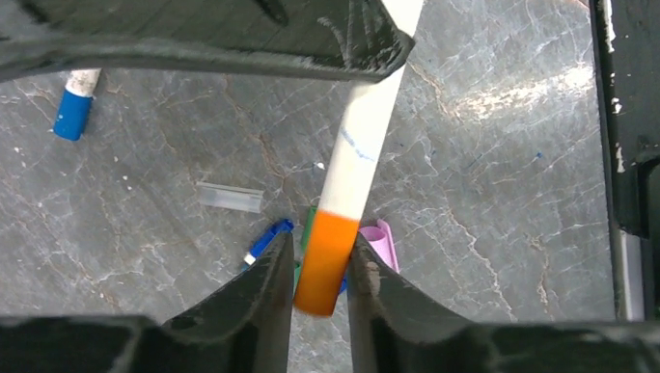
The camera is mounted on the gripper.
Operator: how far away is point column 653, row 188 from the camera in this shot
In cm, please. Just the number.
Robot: 23.6
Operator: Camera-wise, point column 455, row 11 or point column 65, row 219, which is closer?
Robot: point column 455, row 11
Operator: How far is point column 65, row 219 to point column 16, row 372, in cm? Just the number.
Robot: 30.8
